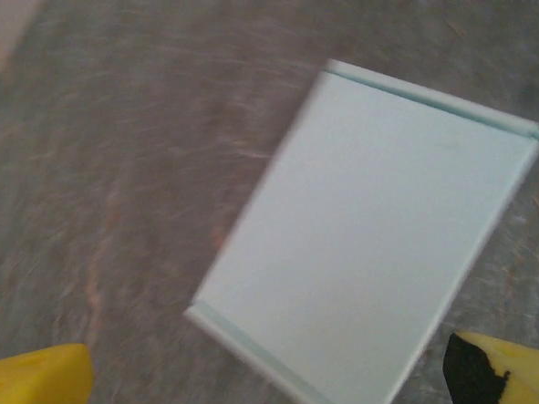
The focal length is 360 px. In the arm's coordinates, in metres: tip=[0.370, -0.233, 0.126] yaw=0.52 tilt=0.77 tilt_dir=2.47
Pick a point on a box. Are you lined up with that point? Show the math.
Box: pixel (366, 246)
Going straight down, the gripper lands at: (327, 334)
Error right in the image: about 0.021 m
Error up in the image: about 0.039 m
Image right, in the arm's axes = (cos(yaw), sin(yaw)) = (cos(0.52), sin(0.52)) = (0.868, 0.497)
Image up, in the arm's axes = (-sin(yaw), cos(yaw)) = (-0.497, 0.868)
Move = error right * image right + error up * image up = 0.021 * (0.868, 0.497) + 0.039 * (-0.497, 0.868) = (-0.001, 0.044) m
New position = tip + move = (0.370, -0.233) + (-0.001, 0.044) = (0.369, -0.189) m
Distance to move = sqrt((-0.001)^2 + 0.044^2) = 0.044 m
Lined up (within 0.02 m)? 0.044 >= 0.02, so no
